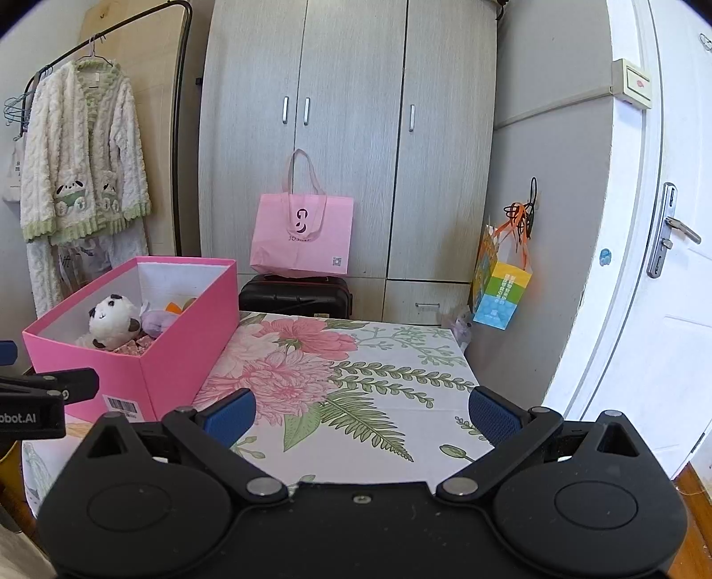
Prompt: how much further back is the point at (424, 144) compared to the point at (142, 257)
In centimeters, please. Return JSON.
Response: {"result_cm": 54.7}

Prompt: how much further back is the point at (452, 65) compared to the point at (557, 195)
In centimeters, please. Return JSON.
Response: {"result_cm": 21.2}

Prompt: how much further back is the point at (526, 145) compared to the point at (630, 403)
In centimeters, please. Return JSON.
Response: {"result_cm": 16.5}

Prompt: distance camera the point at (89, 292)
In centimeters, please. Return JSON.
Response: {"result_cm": 36.0}

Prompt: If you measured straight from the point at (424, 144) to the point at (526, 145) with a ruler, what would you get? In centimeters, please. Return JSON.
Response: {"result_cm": 35.4}

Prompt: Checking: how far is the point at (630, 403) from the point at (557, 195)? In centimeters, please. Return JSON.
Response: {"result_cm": 60.4}

